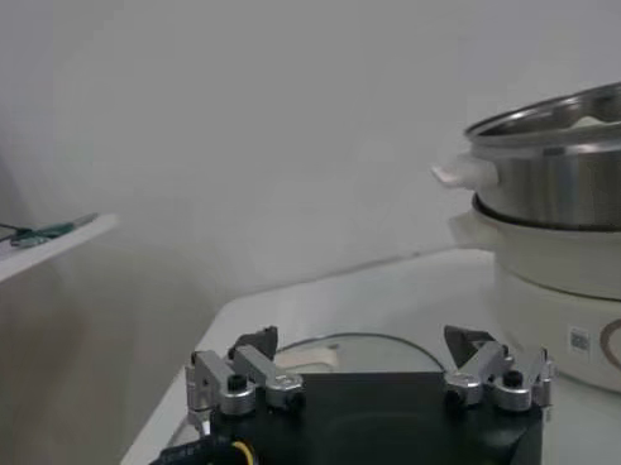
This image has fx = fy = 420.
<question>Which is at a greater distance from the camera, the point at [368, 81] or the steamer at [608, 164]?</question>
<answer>point at [368, 81]</answer>
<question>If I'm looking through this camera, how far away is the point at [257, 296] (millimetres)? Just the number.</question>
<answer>750</answer>
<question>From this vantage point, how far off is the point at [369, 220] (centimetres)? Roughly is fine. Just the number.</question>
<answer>71</answer>
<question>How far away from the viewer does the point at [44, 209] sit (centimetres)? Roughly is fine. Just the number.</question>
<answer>77</answer>
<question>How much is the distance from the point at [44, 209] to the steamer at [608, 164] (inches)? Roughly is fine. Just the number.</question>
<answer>33</answer>
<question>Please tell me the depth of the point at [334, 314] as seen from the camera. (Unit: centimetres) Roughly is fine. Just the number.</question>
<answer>60</answer>
